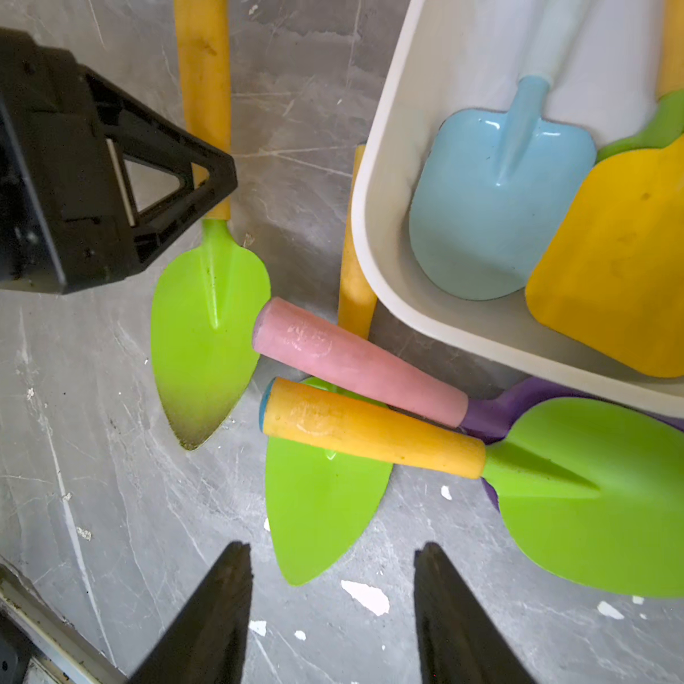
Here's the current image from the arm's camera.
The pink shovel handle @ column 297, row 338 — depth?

From where the picture was taken, the pink shovel handle @ column 297, row 338 is about 16.8 centimetres away.

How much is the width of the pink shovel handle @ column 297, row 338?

The real-world width of the pink shovel handle @ column 297, row 338 is close to 2.2 centimetres.

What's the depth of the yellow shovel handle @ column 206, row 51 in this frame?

From where the picture was taken, the yellow shovel handle @ column 206, row 51 is about 18.1 centimetres away.

